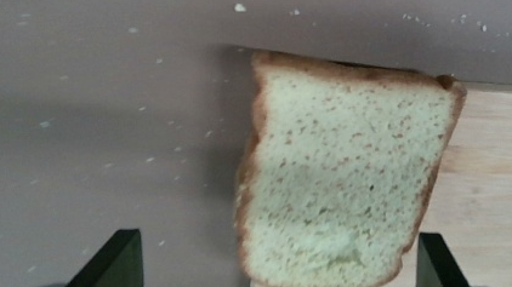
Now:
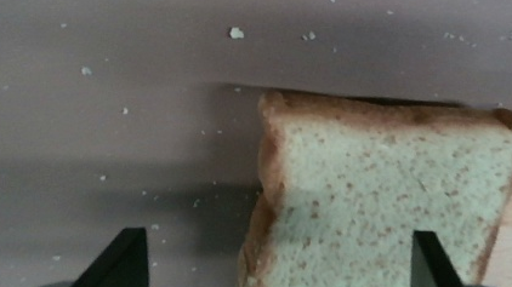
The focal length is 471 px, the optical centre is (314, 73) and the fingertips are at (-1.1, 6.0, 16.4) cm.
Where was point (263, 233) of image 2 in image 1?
[251, 152]
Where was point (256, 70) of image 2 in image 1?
[254, 36]
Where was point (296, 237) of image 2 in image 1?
[275, 158]
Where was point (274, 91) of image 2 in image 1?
[265, 51]
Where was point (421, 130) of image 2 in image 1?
[371, 84]
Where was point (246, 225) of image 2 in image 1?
[243, 149]
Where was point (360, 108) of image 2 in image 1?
[325, 65]
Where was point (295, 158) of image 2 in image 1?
[274, 97]
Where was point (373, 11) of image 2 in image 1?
out of view
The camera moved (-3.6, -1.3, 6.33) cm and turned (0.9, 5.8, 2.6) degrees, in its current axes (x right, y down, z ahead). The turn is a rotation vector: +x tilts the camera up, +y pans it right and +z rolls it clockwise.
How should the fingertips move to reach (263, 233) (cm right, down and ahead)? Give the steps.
Same point in image 1: (251, 152)
Lens distortion: small
Corrected for the turn = (251, 152) rotated by (-0.9, -5.8, -2.6) degrees = (205, 165)
Parallax in y = 165 - 233 = -68 px
Pixels from centre = 165 - 73 = 92 px
Depth = (focal length * move down - pixels from centre * move ahead) / parallax = (471 * (-1.3) - 92 * 6.33) / (-68) = (-612.3 - 582.36) / (-68) = -1194.66 / (-68) = 17.6 cm
Right of the camera = (x - centre x) * depth / focal length = (263 - 314) * 17.6 / 471 = -1.9 cm
Down from the camera = (y - centre y) * depth / focal length = (233 - 73) * 17.6 / 471 = 6.0 cm
From the fingertips = (right, down, depth) - fingertips = (-1.9, 6.0, 17.6) - (-1.1, 6.0, 16.4) = (-0.8, 0.0, 1.2) cm
Would the fingertips close on that exact spot? maybe
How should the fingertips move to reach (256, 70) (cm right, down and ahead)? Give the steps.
Same point in image 1: (254, 36)
Lens distortion: small
Corrected for the turn = (254, 36) rotated by (-0.9, -5.8, -2.6) degrees = (203, 47)
Parallax in x = 203 - 256 = -53 px
Pixels from centre = 203 - 314 = -111 px
Depth = (focal length * move right - pixels from centre * move ahead) / parallax = (471 * (-3.6) - (-111) * 6.33) / (-53) = (-1695.6 - (-702.63)) / (-53) = -992.97 / (-53) = 18.7 cm
Right of the camera = (x - centre x) * depth / focal length = (256 - 314) * 18.7 / 471 = -2.3 cm
Down from the camera = (y - centre y) * depth / focal length = (70 - 73) * 18.7 / 471 = -0.1 cm
From the fingertips = (right, down, depth) - fingertips = (-2.3, -0.1, 18.7) - (-1.1, 6.0, 16.4) = (-1.2, -6.1, 2.3) cm
Would the fingertips close on that exact spot? no
